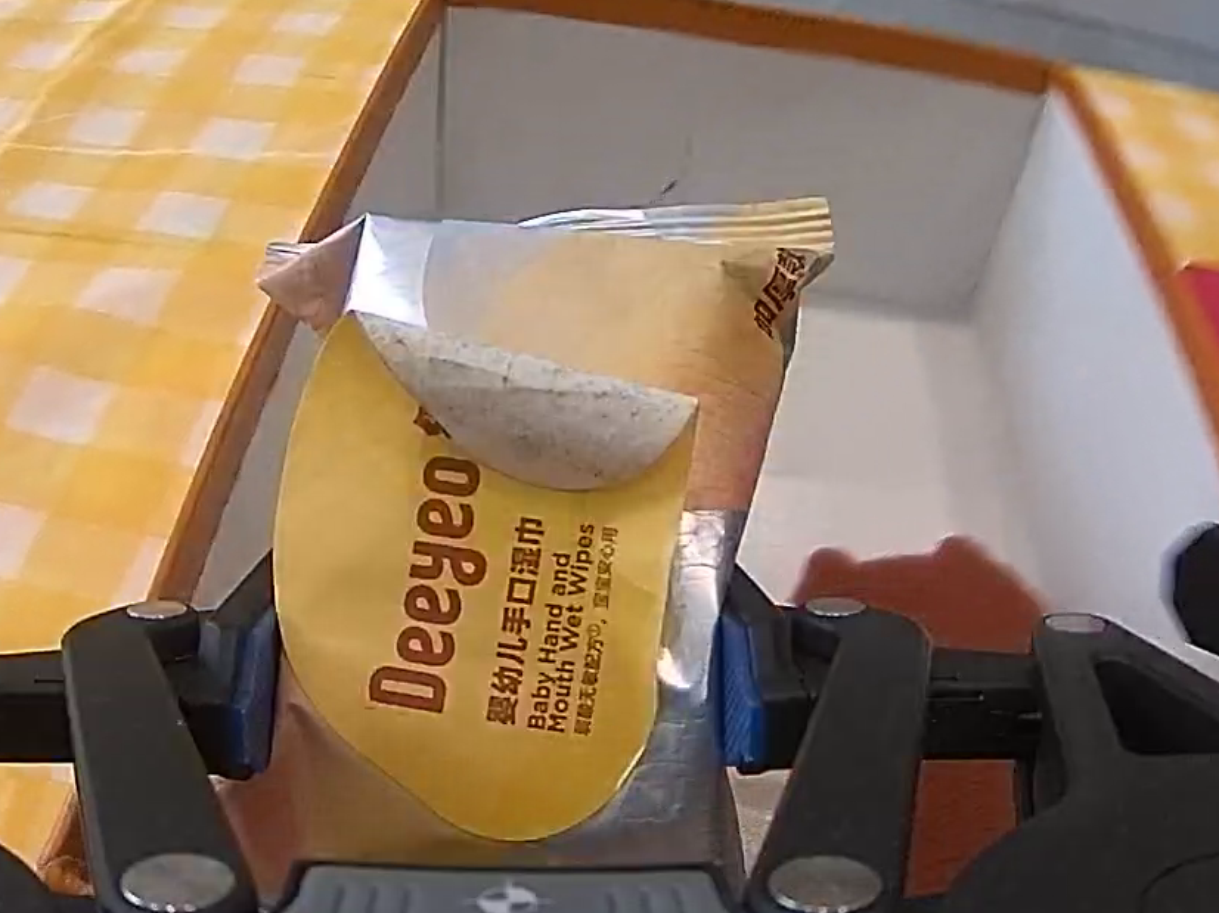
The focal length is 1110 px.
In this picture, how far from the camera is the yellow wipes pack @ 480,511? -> 4.6 inches.
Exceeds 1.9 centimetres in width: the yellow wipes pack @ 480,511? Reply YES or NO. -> YES.
